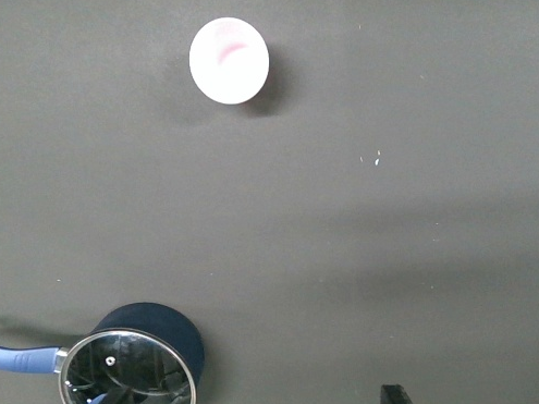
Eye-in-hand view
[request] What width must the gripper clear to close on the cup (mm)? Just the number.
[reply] 76
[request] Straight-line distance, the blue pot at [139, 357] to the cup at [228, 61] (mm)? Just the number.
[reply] 371
